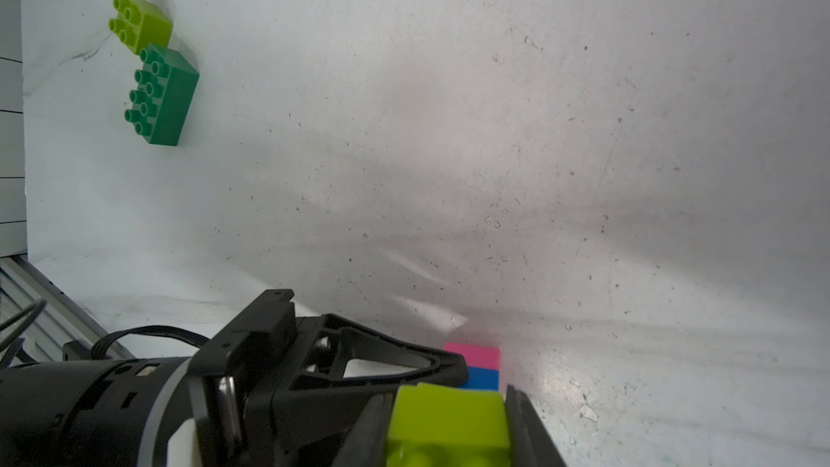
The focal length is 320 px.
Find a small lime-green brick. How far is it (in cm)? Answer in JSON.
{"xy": [447, 431], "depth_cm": 7.4}
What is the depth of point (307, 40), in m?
0.21
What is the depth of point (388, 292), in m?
0.20
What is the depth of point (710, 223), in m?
0.14
